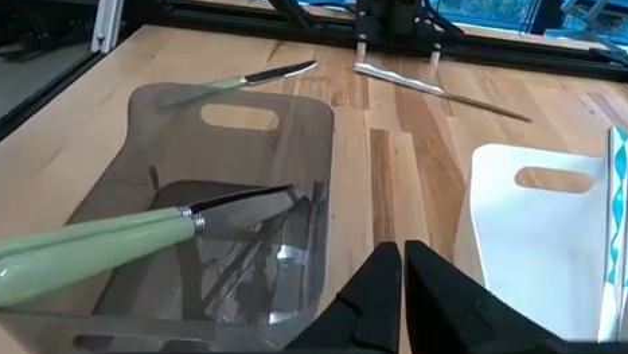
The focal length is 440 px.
**How far from the camera would you say the spot at (557, 90) is in mm? No need to be exact. Write numbers in words.**
Five hundred seventy-four millimetres.

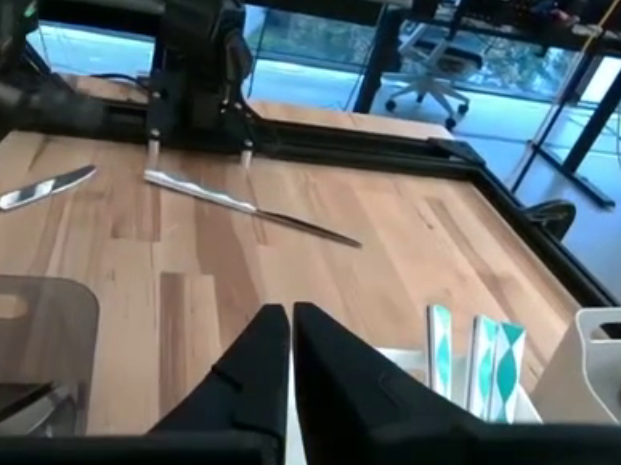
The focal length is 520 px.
**How far from the camera would you say the spot at (607, 199) is in mm? No need to be exact. Write numbers in words.**
Three thousand fifty-eight millimetres.

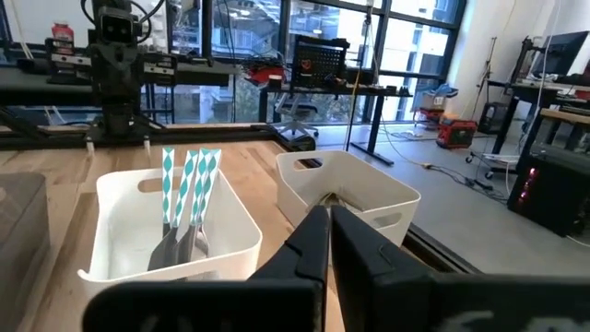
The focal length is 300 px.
**How far from the camera would you say the spot at (327, 307) is in mm? No need to be exact. Write numbers in words.**
Three hundred five millimetres.

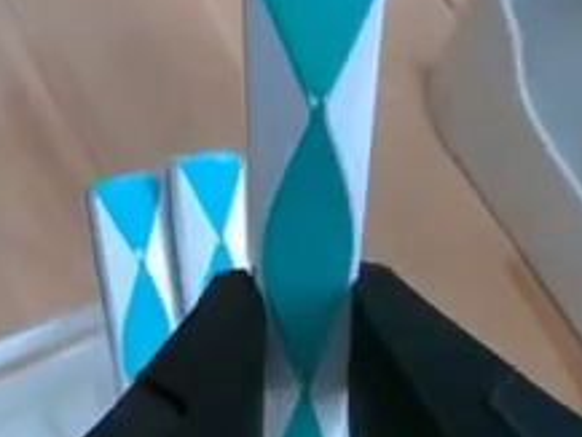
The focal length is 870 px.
**How far from the camera would you say the spot at (535, 156) is in mm? No need to be exact. Write numbers in words.**
Two hundred thirty-five millimetres.

